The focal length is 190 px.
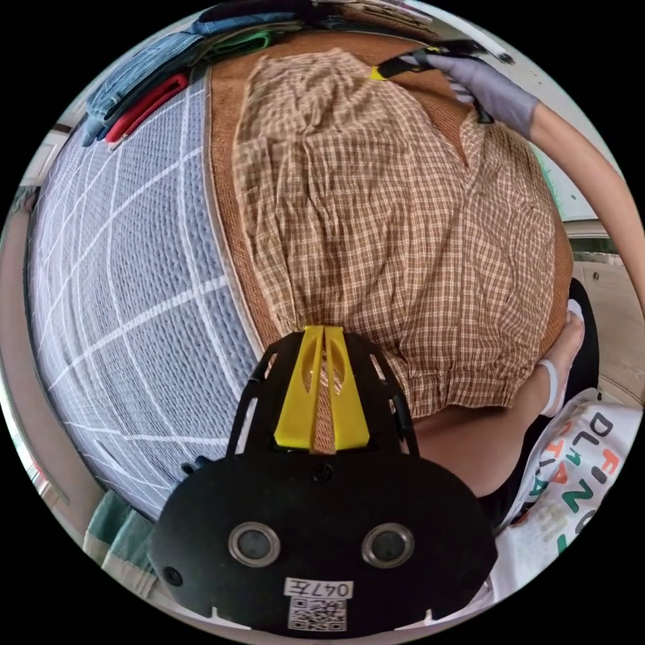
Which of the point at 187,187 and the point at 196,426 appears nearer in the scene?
the point at 187,187

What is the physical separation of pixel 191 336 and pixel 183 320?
0.108 ft

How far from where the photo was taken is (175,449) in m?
0.349

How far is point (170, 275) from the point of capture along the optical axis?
260mm

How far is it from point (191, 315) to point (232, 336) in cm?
8.6

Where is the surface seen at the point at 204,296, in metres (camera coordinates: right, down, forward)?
(-0.195, -0.052, 0.270)

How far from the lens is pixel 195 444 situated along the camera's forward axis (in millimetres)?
338

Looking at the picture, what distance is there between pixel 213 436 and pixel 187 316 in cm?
25.7

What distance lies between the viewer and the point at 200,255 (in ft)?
0.851

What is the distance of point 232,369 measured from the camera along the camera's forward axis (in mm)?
295

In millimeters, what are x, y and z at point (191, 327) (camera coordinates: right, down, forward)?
(-228, -1, 279)

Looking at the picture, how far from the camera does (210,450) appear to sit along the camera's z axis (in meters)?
0.334

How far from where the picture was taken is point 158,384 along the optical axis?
11.98 inches

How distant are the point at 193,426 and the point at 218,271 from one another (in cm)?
33.6

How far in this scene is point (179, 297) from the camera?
0.270 m

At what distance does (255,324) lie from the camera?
0.919ft

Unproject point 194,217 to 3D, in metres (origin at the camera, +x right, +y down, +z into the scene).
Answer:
(-0.220, -0.188, 0.242)

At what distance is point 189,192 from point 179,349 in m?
0.287

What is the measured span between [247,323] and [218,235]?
0.149 meters
